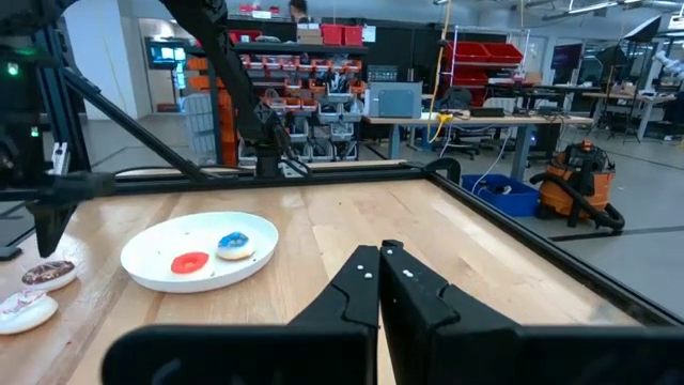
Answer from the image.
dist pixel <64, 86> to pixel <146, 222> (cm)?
29.1 centimetres.
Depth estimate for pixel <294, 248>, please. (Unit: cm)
48.3 centimetres.
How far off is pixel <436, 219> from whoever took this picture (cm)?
58.3 centimetres.
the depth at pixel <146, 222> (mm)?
560 millimetres.
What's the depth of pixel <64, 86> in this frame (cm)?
59.8 centimetres.
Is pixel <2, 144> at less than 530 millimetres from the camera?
Yes.
